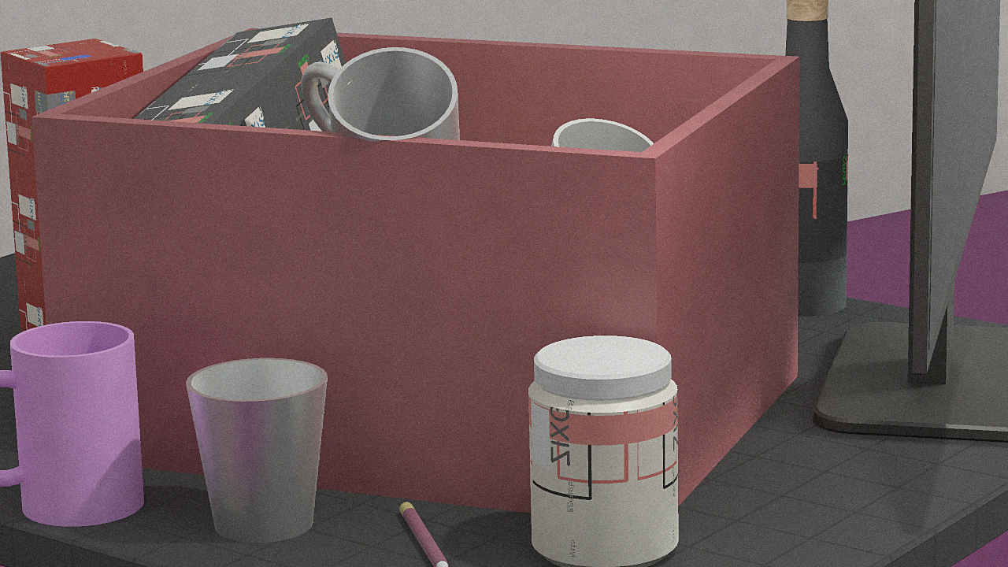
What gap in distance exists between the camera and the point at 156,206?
1.673 meters

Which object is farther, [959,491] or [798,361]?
[798,361]

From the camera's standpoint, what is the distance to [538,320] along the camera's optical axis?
5.247 feet

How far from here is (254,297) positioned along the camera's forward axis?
65.53 inches

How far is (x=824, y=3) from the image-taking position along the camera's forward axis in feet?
6.455

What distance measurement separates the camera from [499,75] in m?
1.882

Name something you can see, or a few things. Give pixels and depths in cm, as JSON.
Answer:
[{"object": "cup", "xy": [260, 444], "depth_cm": 157.3}]

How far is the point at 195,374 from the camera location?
1612 millimetres

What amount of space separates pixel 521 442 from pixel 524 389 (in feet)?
0.109

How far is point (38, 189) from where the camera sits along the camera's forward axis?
170.0 cm

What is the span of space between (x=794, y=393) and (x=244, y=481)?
42.9 cm

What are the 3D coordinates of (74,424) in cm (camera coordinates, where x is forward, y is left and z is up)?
(161.3, 25.0, -8.2)

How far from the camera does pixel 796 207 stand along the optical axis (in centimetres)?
183.7

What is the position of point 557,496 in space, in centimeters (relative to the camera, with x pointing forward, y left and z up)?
(153.3, -2.9, -11.8)

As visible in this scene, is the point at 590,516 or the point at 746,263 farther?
the point at 746,263

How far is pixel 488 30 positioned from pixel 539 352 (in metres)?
3.749

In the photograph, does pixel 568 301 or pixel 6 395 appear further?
pixel 6 395

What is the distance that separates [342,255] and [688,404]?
223 millimetres
